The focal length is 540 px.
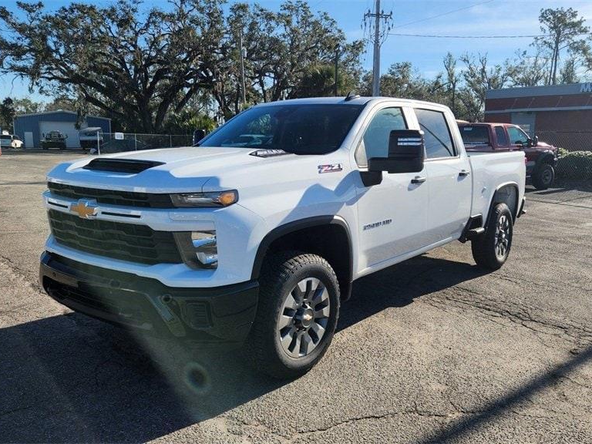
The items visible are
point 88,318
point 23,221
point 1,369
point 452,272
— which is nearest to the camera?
point 1,369

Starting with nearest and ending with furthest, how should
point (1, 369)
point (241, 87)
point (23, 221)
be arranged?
point (1, 369), point (23, 221), point (241, 87)

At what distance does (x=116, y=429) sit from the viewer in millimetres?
3095

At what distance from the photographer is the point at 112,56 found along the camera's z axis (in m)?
40.8

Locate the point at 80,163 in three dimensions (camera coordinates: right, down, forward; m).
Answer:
(-1.55, -0.42, 4.00)

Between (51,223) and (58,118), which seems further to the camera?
(58,118)

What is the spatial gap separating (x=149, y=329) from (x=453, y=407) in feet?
6.24

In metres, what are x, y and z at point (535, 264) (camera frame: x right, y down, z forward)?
(3.05, 0.54, 6.79)

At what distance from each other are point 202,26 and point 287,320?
4097 centimetres

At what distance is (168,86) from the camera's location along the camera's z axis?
47.1m

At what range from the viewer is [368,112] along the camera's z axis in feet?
14.7

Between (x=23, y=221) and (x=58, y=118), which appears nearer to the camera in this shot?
(x=23, y=221)

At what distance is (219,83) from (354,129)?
42.4 meters

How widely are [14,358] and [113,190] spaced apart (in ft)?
5.39

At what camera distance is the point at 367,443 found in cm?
296

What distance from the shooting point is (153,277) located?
10.5 ft

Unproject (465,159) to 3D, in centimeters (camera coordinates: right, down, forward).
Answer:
(180, -66, 567)

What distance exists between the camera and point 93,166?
381 centimetres

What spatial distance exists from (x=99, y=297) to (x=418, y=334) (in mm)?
2529

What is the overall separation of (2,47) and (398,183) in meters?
41.8

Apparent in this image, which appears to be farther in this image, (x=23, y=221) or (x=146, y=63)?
(x=146, y=63)

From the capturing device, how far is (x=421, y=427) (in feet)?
10.2

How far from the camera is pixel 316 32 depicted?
47187 millimetres
